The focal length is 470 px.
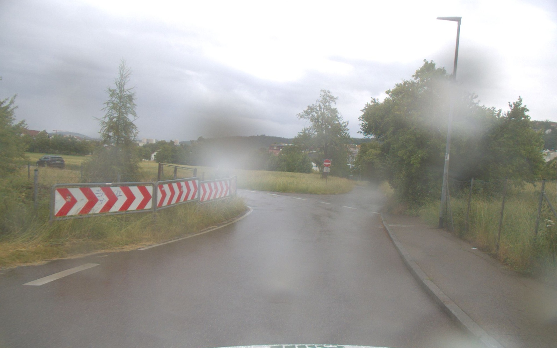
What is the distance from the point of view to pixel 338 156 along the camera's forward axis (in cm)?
5842

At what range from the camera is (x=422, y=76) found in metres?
20.2

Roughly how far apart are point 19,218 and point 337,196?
26.0m

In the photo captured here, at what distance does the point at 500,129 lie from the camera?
1924 centimetres

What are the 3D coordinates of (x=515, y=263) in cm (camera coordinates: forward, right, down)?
(769, 382, 145)

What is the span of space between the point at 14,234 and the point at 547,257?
923 centimetres

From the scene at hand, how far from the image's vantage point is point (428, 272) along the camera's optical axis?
7125mm

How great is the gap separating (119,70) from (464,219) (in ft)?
56.2

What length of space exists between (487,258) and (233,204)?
28.7 ft

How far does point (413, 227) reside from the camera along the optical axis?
47.7 ft

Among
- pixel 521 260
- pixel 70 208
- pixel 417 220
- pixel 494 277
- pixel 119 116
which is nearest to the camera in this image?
pixel 494 277

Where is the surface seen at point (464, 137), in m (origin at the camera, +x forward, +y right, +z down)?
(17.71, 6.87, -1.21)

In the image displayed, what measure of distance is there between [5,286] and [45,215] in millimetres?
1415

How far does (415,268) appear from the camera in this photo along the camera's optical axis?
7.80m

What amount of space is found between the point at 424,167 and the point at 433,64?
4322 millimetres

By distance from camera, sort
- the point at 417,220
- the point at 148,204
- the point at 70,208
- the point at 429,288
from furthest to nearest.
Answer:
the point at 417,220, the point at 148,204, the point at 70,208, the point at 429,288

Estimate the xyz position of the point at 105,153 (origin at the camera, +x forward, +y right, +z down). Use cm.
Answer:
(2210, -838, -81)

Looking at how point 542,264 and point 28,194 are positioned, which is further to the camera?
point 28,194

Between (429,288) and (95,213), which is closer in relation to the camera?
(429,288)

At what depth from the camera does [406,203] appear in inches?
855

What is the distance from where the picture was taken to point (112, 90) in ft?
74.8

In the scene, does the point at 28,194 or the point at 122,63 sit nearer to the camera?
the point at 28,194

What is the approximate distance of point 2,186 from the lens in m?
9.63
